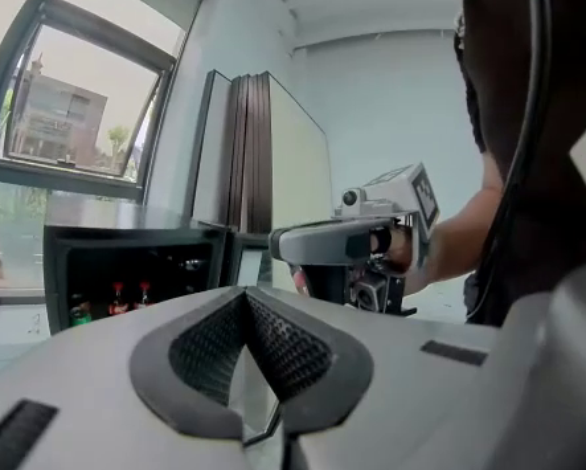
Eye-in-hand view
Find the real distance, not the image one, between the surface at (x=246, y=54) and the surface at (x=151, y=192). (in centimeters) Just the number. -> 113.0
Say whether the surface at (x=318, y=216) sits closer to the lens than the surface at (x=151, y=192) does. -> no
Tell me the distance from the viewpoint to the surface at (x=253, y=212). (in centimeters) Just the number. -> 82.6
What distance separates the surface at (x=390, y=82) from the camera? (in centimeters) Just the number. -> 129.9
